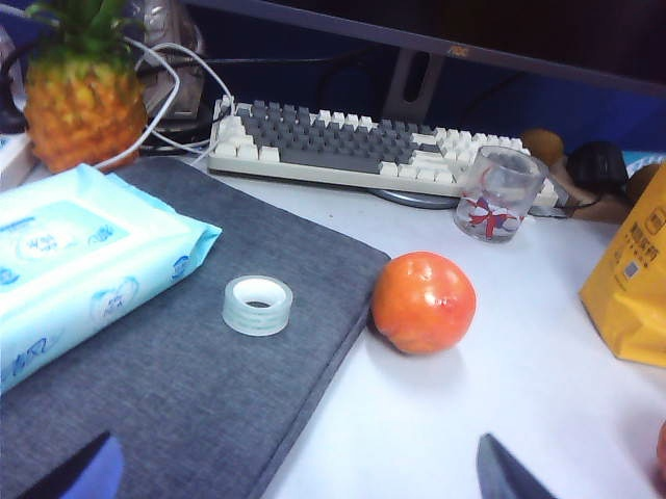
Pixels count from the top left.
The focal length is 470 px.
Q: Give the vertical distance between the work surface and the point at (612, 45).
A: around 215 millimeters
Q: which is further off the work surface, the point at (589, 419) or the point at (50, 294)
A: the point at (50, 294)
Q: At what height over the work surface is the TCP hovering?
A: around 172 millimeters
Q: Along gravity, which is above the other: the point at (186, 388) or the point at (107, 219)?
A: the point at (107, 219)
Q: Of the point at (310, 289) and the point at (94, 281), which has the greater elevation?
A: the point at (94, 281)
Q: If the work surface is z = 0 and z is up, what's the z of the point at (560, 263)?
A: around 0 millimeters
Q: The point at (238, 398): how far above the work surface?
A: around 23 millimeters
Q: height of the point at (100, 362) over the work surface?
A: around 24 millimeters
